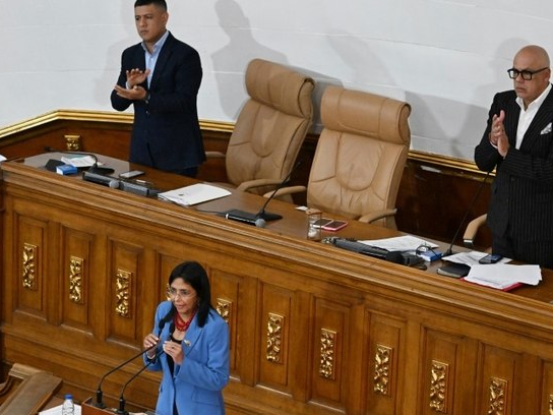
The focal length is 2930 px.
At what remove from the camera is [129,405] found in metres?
12.8

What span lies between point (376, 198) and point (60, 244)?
217cm

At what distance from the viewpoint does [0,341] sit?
13602 millimetres

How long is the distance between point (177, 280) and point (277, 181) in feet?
17.2

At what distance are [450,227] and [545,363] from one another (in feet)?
16.6

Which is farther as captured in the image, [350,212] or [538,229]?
[350,212]

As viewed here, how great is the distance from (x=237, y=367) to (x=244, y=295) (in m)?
0.36

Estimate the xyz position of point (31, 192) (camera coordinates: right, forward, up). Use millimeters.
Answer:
(-1101, 13149, 66)

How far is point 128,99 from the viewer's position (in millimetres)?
14188

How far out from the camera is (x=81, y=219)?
12.9 metres

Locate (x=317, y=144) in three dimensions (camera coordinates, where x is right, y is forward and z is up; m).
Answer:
(0.22, 15.43, 0.33)

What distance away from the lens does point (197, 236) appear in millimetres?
12156

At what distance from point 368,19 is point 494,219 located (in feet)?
11.0

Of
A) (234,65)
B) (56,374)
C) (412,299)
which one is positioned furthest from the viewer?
(234,65)

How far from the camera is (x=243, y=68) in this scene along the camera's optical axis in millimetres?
16516

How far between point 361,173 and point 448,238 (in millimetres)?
1041

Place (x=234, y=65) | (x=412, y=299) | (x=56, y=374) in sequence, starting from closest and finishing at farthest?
(x=412, y=299)
(x=56, y=374)
(x=234, y=65)

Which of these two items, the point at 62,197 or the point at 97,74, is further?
the point at 97,74

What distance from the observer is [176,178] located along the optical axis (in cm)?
1369

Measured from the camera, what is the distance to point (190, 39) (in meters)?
16.6

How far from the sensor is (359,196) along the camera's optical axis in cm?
1482

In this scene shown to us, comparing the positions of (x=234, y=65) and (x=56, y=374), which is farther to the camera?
(x=234, y=65)

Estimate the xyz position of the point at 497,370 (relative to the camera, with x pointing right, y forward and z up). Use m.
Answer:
(0.82, 10.84, -0.60)
